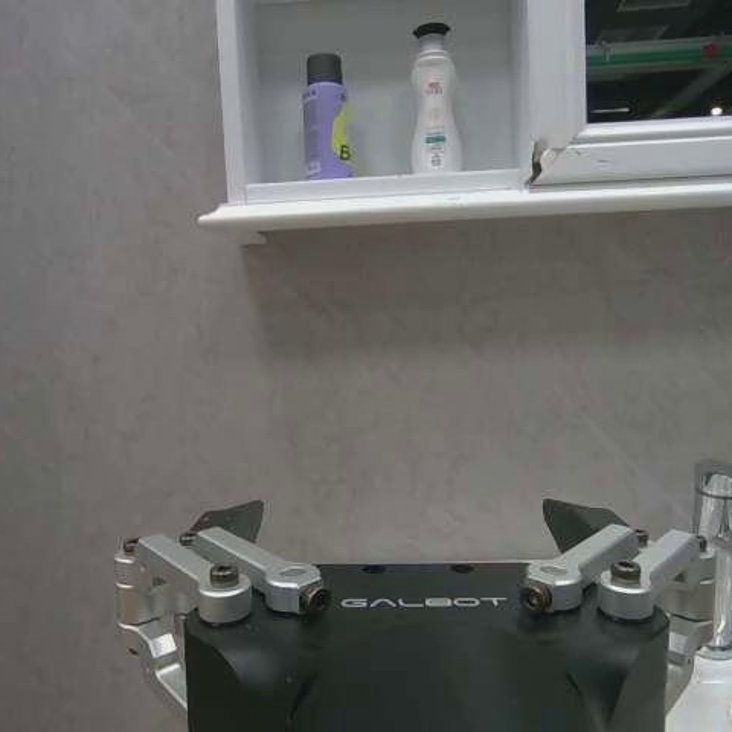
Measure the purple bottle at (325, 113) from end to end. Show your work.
Actual span ≈ 11.7 cm
Edges: (322, 53), (330, 178)
Span in pixels = √((330 − 322)² + (178 − 53)²) = 125 px
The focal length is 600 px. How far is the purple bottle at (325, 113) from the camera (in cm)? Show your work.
Distance from the camera = focal length × actual span ÷ span in pixels = 600 × 11.7 ÷ 125 = 56.2 cm
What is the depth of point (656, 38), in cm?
61.3
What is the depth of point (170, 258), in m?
0.672
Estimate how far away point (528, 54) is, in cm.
52.6
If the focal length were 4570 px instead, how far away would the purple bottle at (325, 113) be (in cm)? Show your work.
Distance from the camera = focal length × actual span ÷ span in pixels = 4570 × 11.7 ÷ 125 = 427.8 cm
